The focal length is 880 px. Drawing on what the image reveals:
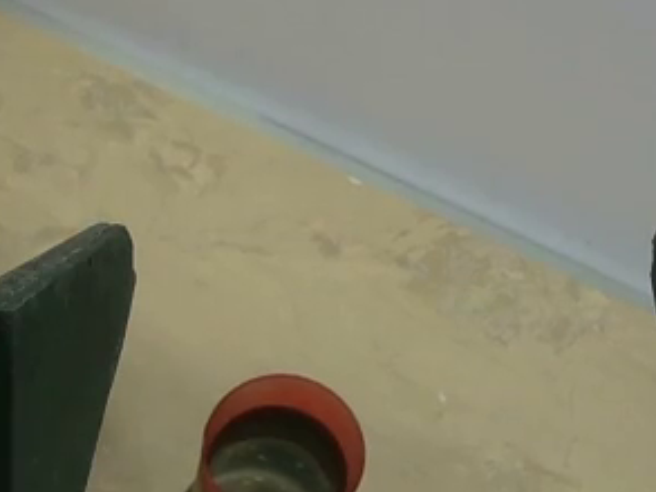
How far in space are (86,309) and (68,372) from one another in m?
0.01

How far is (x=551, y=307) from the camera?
644 millimetres

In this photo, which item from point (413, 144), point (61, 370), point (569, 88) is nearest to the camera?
point (61, 370)

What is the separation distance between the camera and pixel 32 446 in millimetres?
116

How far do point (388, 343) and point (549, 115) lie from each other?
0.20 m

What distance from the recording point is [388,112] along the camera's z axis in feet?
2.20

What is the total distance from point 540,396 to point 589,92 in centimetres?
21.0

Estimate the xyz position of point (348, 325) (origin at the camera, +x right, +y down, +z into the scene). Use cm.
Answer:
(1.4, 5.2, 60.1)

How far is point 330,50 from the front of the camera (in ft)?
2.14

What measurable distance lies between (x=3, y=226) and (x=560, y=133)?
15.23 inches

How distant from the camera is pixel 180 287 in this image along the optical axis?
0.59m

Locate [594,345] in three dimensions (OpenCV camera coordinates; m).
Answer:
(0.192, 0.071, 0.631)

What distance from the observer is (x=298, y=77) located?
2.238 ft

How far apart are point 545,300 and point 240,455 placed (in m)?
0.28

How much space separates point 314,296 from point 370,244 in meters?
0.07

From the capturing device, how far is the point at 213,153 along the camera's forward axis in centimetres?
67.2

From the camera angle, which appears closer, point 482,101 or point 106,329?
point 106,329

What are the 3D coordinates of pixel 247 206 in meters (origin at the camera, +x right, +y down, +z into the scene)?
(-0.057, -0.030, 0.646)

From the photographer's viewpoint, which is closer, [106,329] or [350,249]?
[106,329]

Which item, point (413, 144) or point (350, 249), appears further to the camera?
point (413, 144)

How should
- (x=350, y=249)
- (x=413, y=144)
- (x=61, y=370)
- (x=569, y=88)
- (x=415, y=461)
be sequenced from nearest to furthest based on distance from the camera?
(x=61, y=370)
(x=415, y=461)
(x=569, y=88)
(x=350, y=249)
(x=413, y=144)

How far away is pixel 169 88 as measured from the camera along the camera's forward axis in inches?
27.68

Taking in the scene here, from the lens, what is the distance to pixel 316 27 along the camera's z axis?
2.108ft
